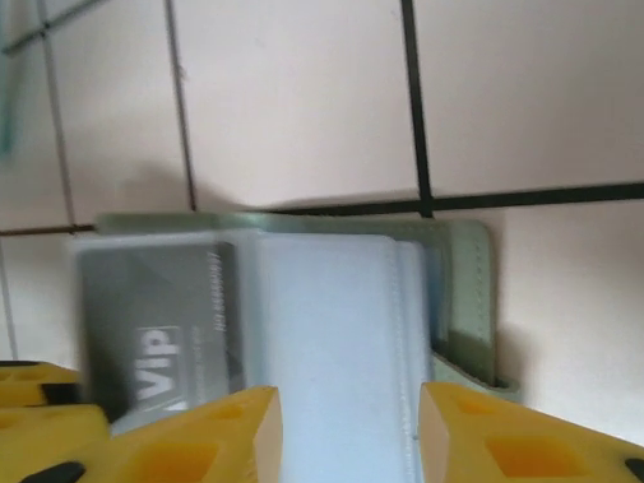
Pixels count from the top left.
> A vertical line starts at the photo's centre and slides sideways. To reach a side edge without ever crossing the card holder seen at (475, 284), which way should it slide, left or right?
A) left B) right
A) left
> Suppose a hand presses on the camera-view left side of the credit card seen at (161, 346) and shoves it sideways; will the credit card seen at (161, 346) go away from the gripper or toward the gripper?
A) toward the gripper B) away from the gripper
A) toward the gripper
